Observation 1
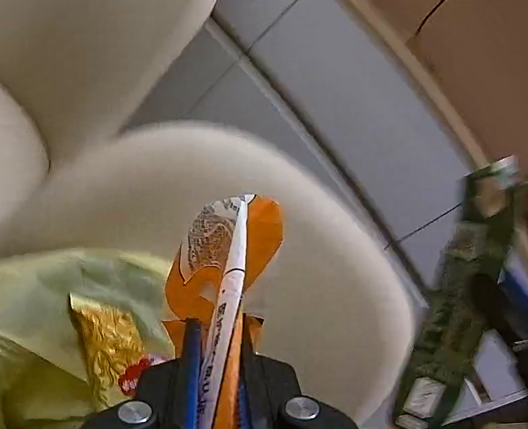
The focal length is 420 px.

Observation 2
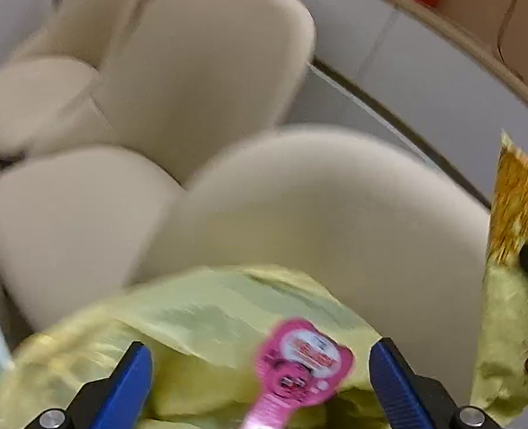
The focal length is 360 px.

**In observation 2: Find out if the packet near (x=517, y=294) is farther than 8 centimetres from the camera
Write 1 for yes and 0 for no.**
1

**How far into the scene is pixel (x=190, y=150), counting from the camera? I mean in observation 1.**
27.5 centimetres, roughly.

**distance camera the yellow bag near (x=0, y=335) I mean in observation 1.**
Around 19.3 centimetres.

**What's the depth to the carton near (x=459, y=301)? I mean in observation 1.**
Roughly 18.4 centimetres.

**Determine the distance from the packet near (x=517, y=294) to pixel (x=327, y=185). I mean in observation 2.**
Roughly 13.9 centimetres in a straight line.

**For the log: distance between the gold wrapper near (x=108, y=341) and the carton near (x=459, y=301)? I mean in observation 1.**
I get 21.1 centimetres.

